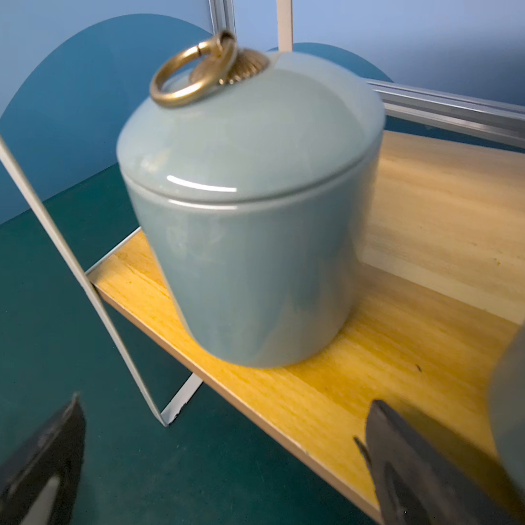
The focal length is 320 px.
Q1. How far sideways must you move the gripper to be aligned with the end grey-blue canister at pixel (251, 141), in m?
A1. Right 0.008 m

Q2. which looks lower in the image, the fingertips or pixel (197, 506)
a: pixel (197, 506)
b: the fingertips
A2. a: pixel (197, 506)

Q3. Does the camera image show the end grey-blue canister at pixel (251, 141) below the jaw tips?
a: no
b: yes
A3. a: no

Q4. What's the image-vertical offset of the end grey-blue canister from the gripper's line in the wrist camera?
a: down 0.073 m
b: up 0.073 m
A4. b: up 0.073 m

